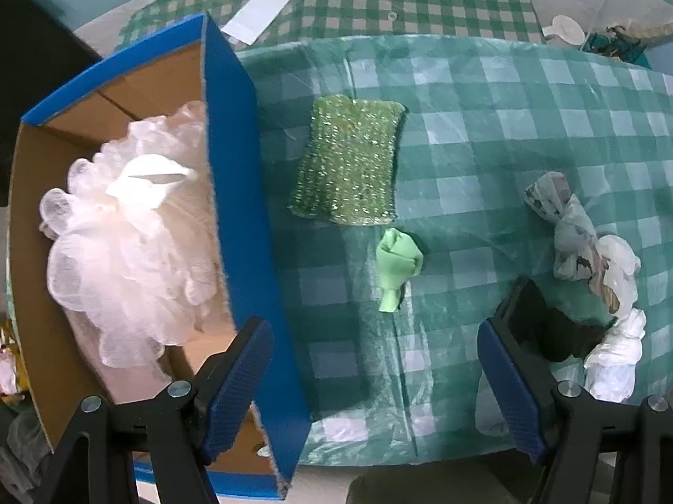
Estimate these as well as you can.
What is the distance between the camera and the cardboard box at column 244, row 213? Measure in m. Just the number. 0.197
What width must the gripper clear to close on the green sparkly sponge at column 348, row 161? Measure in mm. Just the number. 74
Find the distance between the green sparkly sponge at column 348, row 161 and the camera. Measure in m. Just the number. 0.256
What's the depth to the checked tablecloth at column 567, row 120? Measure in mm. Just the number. 274
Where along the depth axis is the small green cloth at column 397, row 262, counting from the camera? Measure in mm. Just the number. 232
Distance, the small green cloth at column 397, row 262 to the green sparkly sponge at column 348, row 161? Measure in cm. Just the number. 8.8
